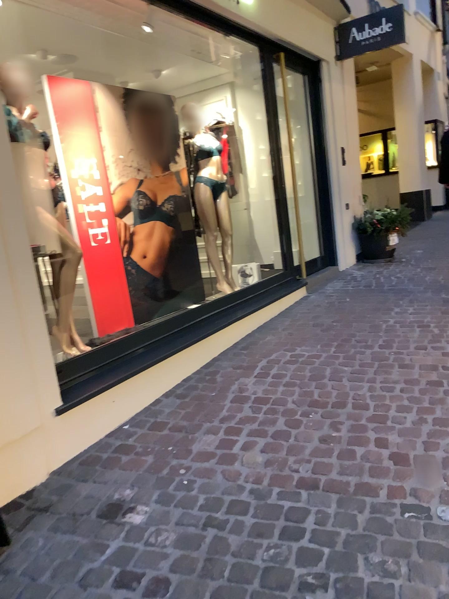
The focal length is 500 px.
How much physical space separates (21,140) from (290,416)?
2.01 m

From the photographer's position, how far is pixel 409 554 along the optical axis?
5.08ft

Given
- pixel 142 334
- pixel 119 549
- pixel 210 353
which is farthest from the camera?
pixel 210 353

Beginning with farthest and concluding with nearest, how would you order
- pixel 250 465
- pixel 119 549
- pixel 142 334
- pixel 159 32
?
pixel 159 32
pixel 142 334
pixel 250 465
pixel 119 549

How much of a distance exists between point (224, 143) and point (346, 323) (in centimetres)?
203

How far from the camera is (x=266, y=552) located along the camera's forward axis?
5.31 ft

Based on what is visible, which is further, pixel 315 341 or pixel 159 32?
pixel 159 32

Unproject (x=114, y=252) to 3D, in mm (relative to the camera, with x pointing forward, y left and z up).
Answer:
(3699, 809, 299)

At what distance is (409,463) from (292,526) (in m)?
0.60

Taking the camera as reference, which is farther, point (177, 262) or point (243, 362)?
point (177, 262)

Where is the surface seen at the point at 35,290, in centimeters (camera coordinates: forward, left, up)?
(224, 85, 1)

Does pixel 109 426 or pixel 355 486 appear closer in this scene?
pixel 355 486

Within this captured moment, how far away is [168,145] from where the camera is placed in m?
4.20

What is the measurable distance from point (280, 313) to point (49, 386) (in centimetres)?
235

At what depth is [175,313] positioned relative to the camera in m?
4.03

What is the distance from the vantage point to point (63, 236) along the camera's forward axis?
3082 mm

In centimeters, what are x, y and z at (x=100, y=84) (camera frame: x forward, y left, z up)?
(439, 108, 184)

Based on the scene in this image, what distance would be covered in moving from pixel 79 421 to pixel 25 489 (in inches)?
15.5

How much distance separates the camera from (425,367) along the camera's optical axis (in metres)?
2.87

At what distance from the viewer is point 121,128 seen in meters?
3.78

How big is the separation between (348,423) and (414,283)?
8.67ft

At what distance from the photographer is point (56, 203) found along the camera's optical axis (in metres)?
3.08

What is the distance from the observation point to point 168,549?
5.52ft
